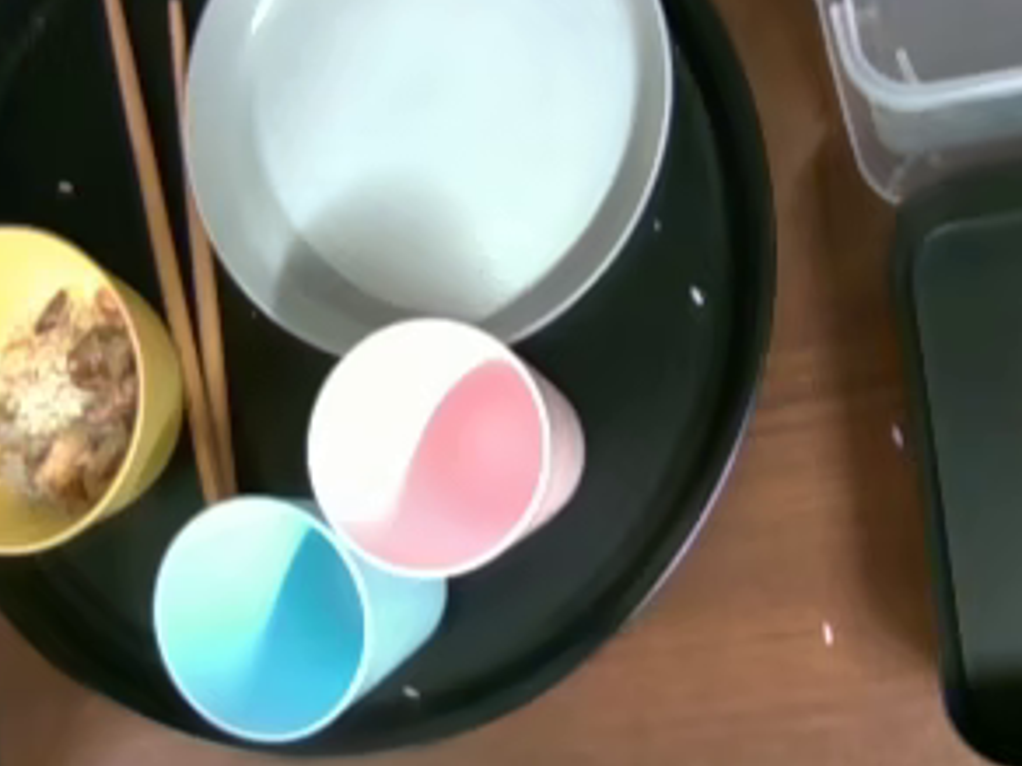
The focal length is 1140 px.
- lens-to-pink cup at (x=442, y=428) distance: 37 centimeters
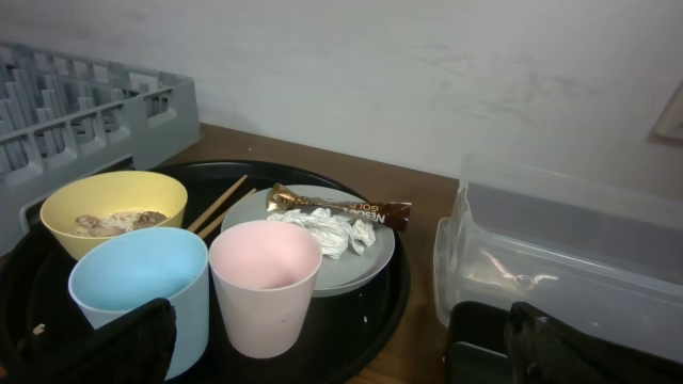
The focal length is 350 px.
- lens-to-pale grey-green round plate at (x=345, y=273) distance: 35 centimeters
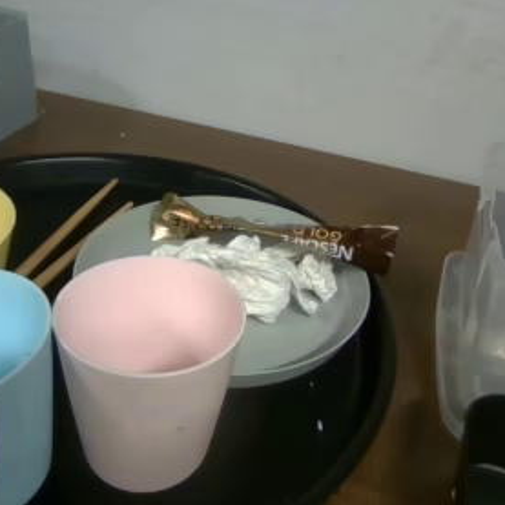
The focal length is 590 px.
- lens-to-chopstick at (x=66, y=259) distance: 39 centimeters
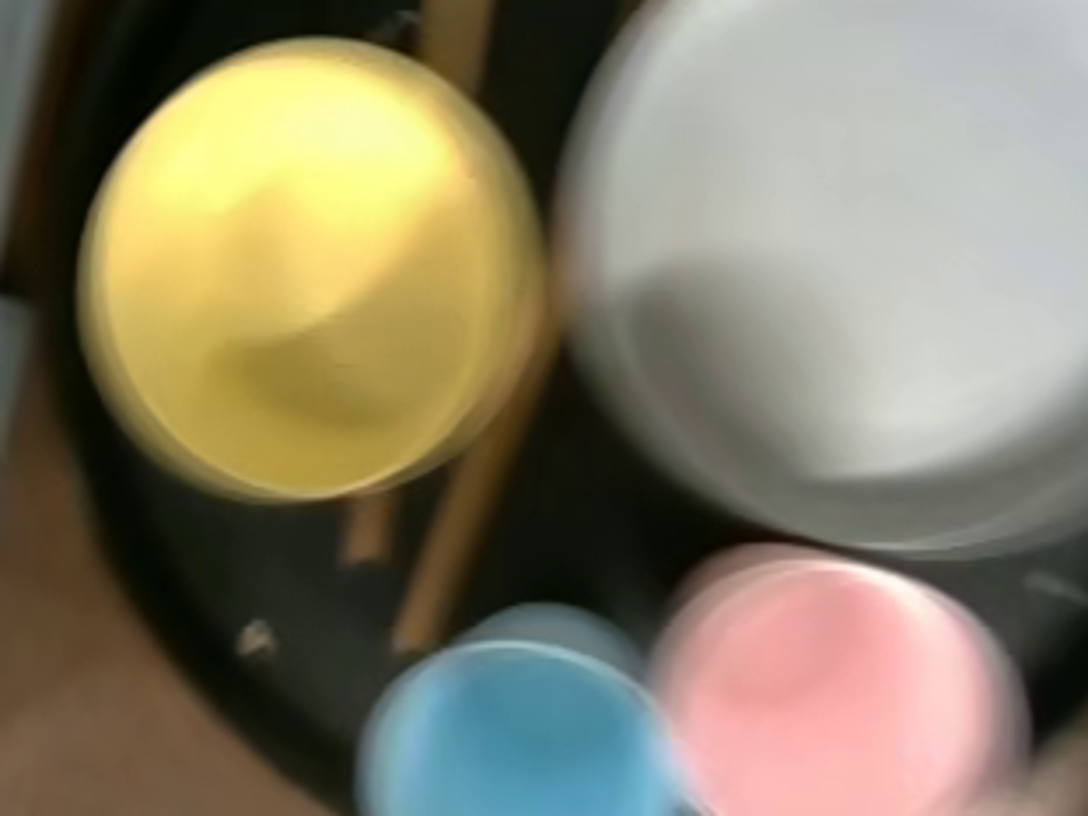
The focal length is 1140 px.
- lens-to-small yellow bowl at (x=313, y=243) distance: 35 centimeters
